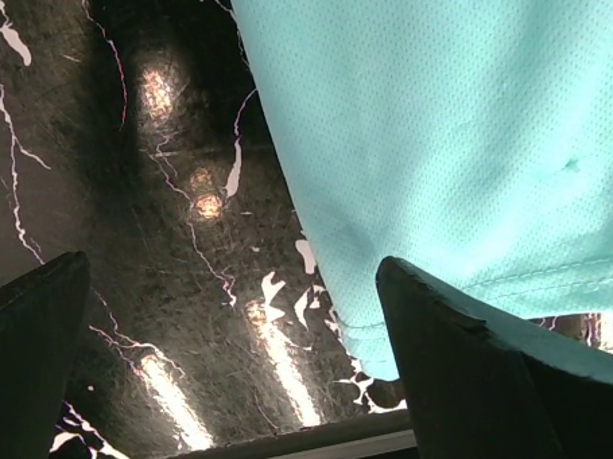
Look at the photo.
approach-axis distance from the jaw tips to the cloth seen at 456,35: 1.3 inches.
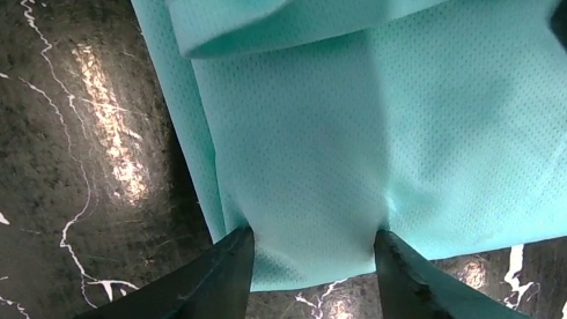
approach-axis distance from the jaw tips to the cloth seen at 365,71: 0.7 inches.
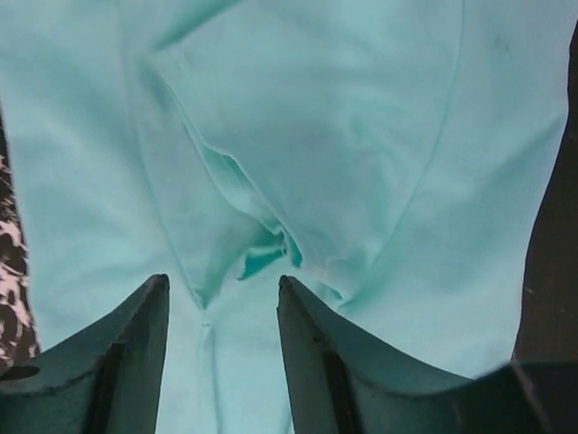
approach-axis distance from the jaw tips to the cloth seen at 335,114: 3.7 inches.
